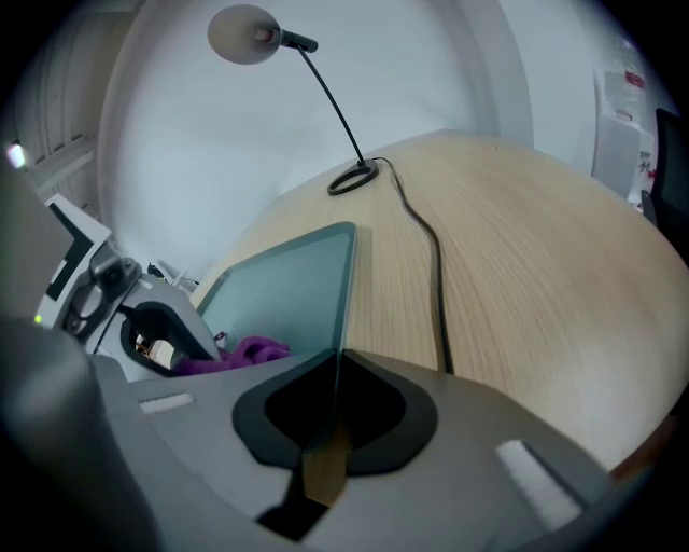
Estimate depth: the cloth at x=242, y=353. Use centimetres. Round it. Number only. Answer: 10
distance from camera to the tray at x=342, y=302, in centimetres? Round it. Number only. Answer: 14
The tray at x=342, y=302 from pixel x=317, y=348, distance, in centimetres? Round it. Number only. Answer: 5
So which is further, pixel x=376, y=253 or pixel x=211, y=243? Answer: pixel x=211, y=243
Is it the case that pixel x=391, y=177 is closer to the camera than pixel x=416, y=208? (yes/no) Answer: No.
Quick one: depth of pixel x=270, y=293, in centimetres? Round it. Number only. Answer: 20
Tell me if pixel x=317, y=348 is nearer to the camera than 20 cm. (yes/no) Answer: Yes.
